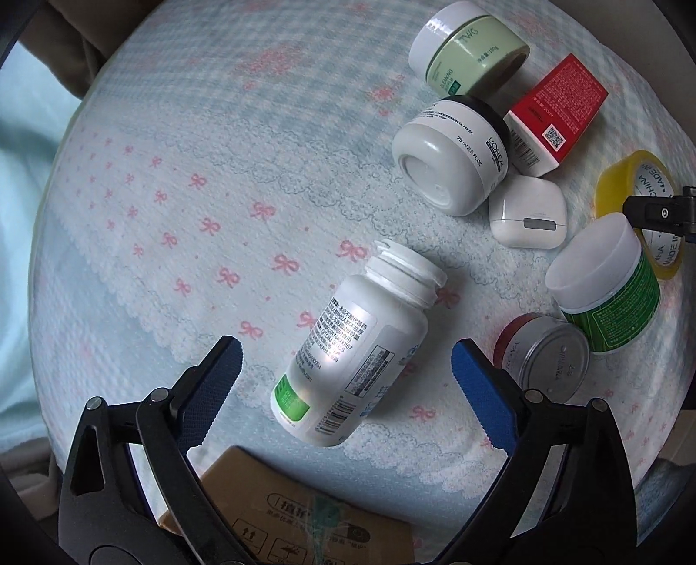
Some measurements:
Would the white pill bottle at pixel (x=353, y=352) make it through a 3 inches-wide passage?
yes
For the log: distance between the small metal-lidded tin at pixel (x=546, y=357) and the white pill bottle at pixel (x=353, y=352), in inches? No need to be exact.
about 4 inches
What's the range from the camera to the white earbud case at pixel (x=529, y=213), in inches? No need to be exact.
about 5 inches
